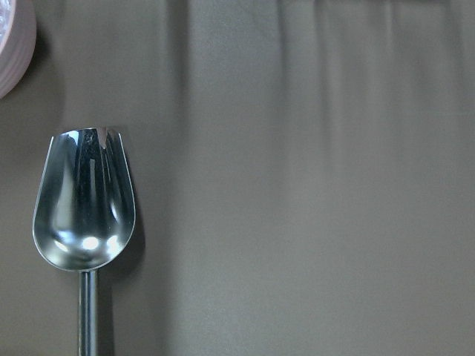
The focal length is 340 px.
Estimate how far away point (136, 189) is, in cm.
37.4
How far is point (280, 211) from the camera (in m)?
0.379
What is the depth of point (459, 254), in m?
0.385
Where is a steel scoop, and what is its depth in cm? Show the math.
Pixel: (84, 209)
Endpoints: (32, 229), (123, 248)
Apparent size = sqrt((123 - 32)^2 + (248 - 229)^2) = 93 px
True size ≈ 8.9 cm
Distance from the camera = focal length * true size / apparent size = 340 * 8.9 / 93 = 32.5 cm
